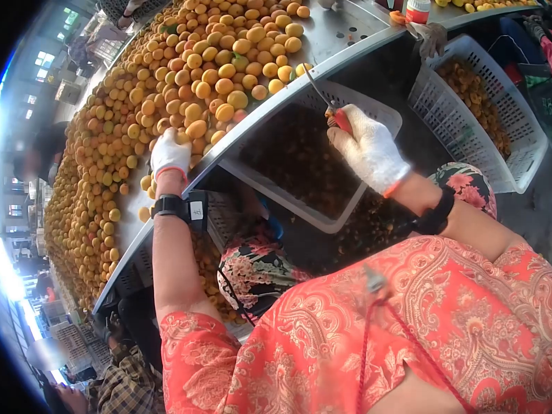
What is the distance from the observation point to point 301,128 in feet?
2.31

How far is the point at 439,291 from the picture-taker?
14.2 cm

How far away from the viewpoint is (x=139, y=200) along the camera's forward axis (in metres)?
0.56

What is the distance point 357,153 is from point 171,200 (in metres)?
0.29

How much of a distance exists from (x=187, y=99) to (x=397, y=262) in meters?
0.54

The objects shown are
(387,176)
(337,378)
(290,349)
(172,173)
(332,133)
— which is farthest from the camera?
(172,173)

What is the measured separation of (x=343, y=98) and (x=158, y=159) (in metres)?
0.49

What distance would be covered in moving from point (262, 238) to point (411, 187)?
0.36m

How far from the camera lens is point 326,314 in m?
0.20

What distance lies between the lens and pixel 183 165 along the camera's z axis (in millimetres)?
357

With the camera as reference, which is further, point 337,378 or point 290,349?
point 290,349

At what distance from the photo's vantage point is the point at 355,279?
24.4 cm

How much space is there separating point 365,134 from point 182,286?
1.043 ft

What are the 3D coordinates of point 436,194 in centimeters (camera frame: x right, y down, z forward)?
(19.8, -1.5, 20.8)

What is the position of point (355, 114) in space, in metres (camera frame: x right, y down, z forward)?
(0.102, -0.121, 0.243)

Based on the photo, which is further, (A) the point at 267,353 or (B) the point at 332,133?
(B) the point at 332,133

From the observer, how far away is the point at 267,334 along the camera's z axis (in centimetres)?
22.3

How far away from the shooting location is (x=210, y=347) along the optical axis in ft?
0.60

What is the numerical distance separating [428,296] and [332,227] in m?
0.35

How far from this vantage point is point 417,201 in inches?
8.61

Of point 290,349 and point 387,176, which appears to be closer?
point 290,349

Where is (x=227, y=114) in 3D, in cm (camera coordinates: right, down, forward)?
(-10.4, -19.0, 40.1)

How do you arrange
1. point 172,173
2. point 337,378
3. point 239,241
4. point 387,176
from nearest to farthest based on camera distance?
point 337,378 → point 387,176 → point 172,173 → point 239,241
